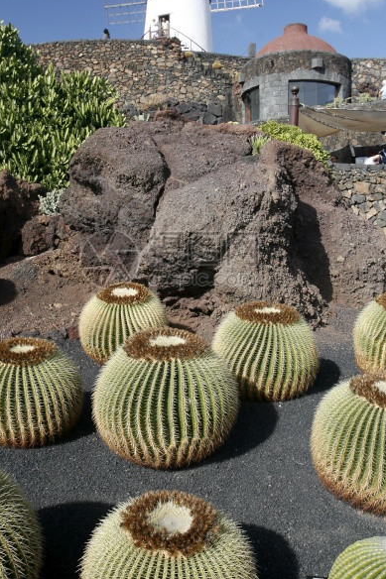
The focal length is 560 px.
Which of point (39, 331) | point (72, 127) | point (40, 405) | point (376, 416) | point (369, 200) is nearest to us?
point (376, 416)

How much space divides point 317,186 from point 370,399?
5000mm

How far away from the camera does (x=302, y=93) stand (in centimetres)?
2271

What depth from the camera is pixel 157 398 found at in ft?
11.8

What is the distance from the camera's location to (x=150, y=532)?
2.40 meters

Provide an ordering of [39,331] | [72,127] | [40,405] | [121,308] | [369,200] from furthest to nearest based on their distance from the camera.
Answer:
[369,200] → [72,127] → [39,331] → [121,308] → [40,405]

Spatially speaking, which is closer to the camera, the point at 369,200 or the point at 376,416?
the point at 376,416

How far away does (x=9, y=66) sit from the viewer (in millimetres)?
9106

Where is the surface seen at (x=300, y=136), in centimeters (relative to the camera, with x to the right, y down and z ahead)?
(186, -268, 966)

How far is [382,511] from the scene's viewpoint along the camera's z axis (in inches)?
133

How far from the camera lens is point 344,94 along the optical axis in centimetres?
2428

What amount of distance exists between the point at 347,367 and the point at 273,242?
1.56m

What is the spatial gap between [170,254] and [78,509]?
317cm

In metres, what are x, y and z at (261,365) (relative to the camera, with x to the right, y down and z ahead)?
(0.55, 0.61, 4.61)

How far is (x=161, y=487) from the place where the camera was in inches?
145

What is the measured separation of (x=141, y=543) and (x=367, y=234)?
599 centimetres

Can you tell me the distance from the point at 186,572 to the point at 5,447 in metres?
2.27

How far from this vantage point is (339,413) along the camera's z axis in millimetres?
3510

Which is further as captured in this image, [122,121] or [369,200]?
[369,200]

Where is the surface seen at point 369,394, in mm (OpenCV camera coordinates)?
(1071, 630, 3473)

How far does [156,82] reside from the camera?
24970mm

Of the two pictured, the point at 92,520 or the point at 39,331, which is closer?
the point at 92,520

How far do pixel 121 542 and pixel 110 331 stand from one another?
2.83 metres
